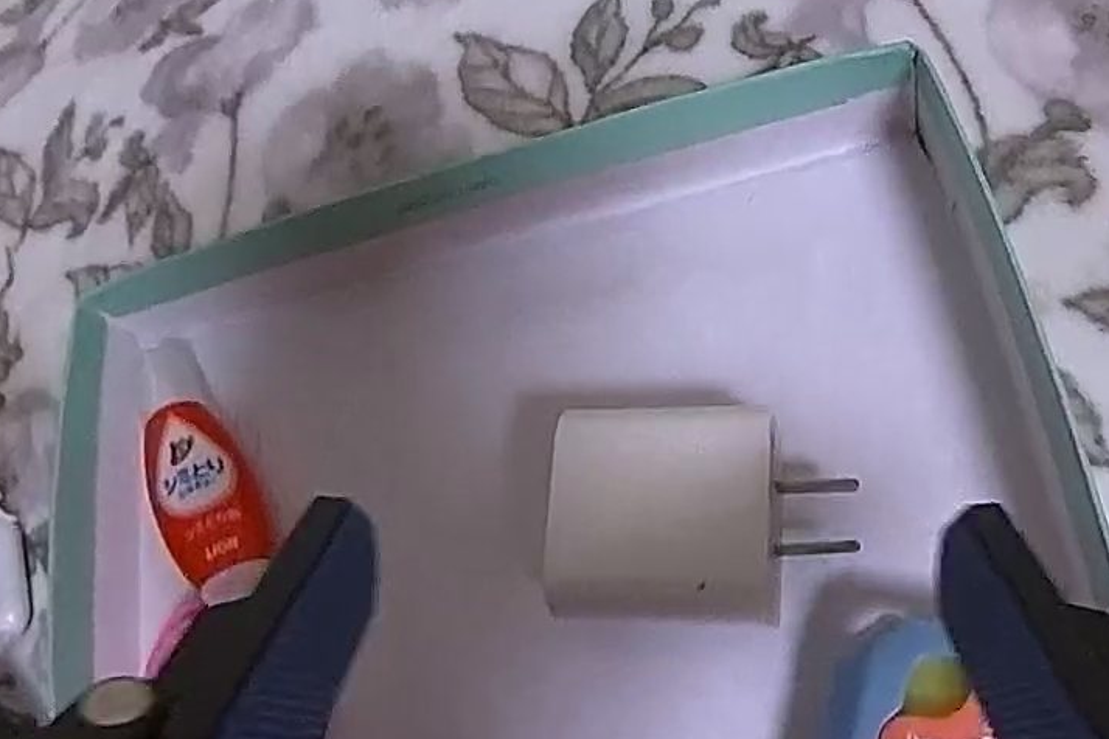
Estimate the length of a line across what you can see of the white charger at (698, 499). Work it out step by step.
Physical size ~ 4.0 cm
Opposite edges: (694, 620), (702, 406)
Apparent size = sqrt((702 - 694)**2 + (620 - 406)**2) = 214 px
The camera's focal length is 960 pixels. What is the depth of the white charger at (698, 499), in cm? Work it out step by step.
Depth = focal length * physical size / apparent size = 960 * 4.0 / 214 = 17.9 cm
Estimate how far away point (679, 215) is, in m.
0.227
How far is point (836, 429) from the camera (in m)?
0.195
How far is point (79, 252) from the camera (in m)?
0.281
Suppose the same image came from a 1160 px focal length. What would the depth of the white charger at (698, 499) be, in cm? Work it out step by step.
Depth = focal length * physical size / apparent size = 1160 * 4.0 / 214 = 21.7 cm
